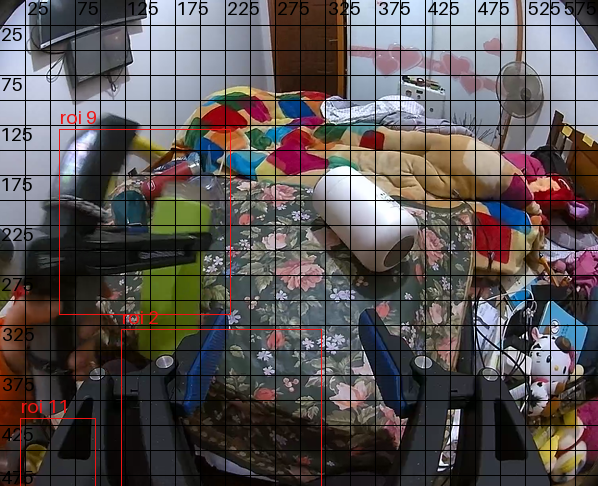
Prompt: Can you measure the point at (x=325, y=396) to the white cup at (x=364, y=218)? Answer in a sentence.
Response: The distance of the point at (x=325, y=396) from the white cup at (x=364, y=218) is about 0.192 m.

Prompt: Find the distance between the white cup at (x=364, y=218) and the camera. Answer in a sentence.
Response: The camera is separated from the white cup at (x=364, y=218) by 0.265 m.

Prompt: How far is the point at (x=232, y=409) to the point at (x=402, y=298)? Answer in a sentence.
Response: A straight line from the point at (x=232, y=409) to the point at (x=402, y=298) would be 0.287 m long.

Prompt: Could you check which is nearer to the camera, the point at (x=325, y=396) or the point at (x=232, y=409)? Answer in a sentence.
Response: Of the point at (x=325, y=396) and the point at (x=232, y=409), the shallower in depth is the point at (x=325, y=396).

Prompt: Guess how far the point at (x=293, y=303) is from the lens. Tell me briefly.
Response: The point at (x=293, y=303) sits 0.282 m from the camera.

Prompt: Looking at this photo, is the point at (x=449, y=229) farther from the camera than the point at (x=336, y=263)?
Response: Yes

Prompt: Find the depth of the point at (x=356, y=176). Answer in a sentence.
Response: From the lens, the point at (x=356, y=176) is about 0.304 m away.

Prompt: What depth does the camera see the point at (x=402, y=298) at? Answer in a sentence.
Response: From the viewpoint of this photo, the point at (x=402, y=298) is 0.275 m away.

